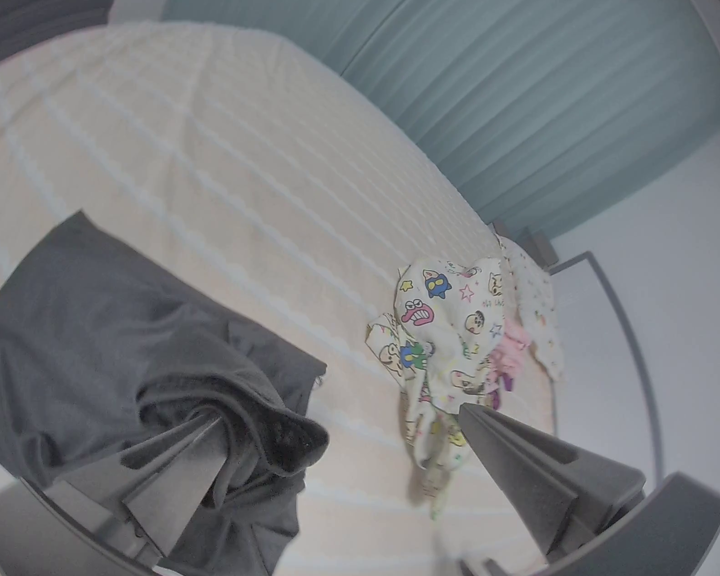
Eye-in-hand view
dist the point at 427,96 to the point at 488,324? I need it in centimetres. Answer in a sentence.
Between the point at 427,96 and the point at 488,324, the distance is 130.7 centimetres.
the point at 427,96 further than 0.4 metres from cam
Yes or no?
yes
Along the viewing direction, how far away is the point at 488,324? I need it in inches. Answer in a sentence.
The point at 488,324 is at a depth of 14.6 inches.
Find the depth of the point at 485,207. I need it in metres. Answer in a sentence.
Looking through the camera, the point at 485,207 is about 1.454 metres away.
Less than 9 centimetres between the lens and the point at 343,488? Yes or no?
no
